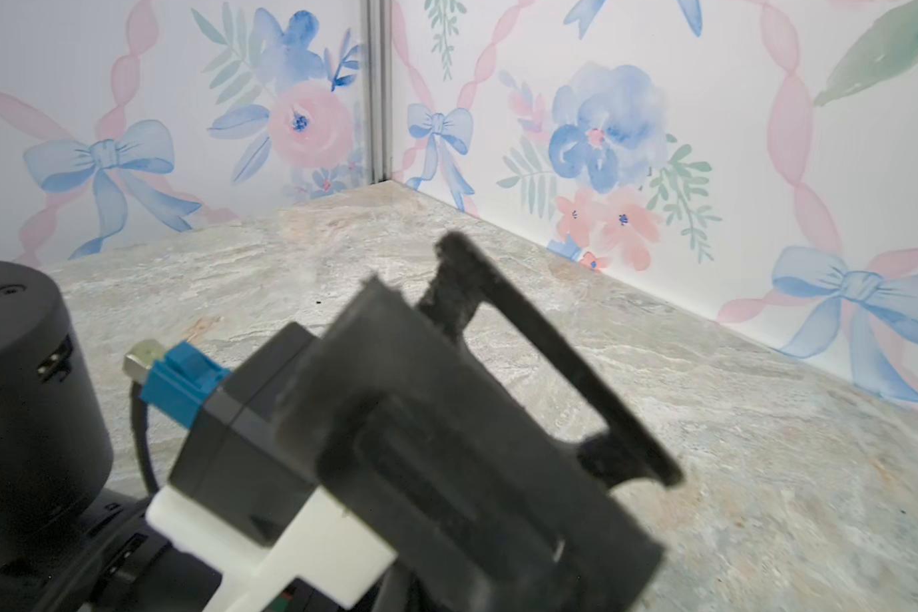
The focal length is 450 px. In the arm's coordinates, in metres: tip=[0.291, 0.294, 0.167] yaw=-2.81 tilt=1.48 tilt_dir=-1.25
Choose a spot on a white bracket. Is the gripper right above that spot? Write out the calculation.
White bracket: pixel (282, 566)
Where the gripper would land: below the image
Offset right in the image ≈ -0.040 m
Offset up in the image ≈ -0.003 m
Image right, in the arm's axes = (cos(yaw), sin(yaw)) = (cos(-2.81), sin(-2.81)) = (-0.946, -0.326)
Image up, in the arm's axes = (-sin(yaw), cos(yaw)) = (0.326, -0.946)
Move = offset right · image right + offset up · image up = -0.040 · (-0.946, -0.326) + (-0.003) · (0.326, -0.946) = (0.037, 0.016) m
Target = tip + move = (0.291, 0.294) + (0.037, 0.016) = (0.328, 0.310) m
Distance to move = √(0.037² + 0.016²) = 0.040 m
Lined up (within 0.02 m)? 0.040 ≥ 0.02, so no
